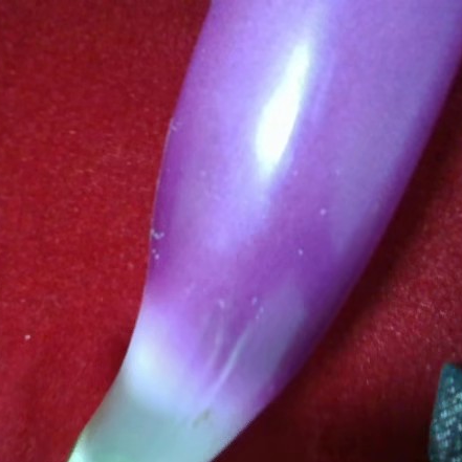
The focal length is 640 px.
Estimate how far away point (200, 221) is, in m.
0.125
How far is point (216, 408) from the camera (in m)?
0.142
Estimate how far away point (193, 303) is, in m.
0.131
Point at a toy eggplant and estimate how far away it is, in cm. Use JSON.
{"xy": [312, 99], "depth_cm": 11.4}
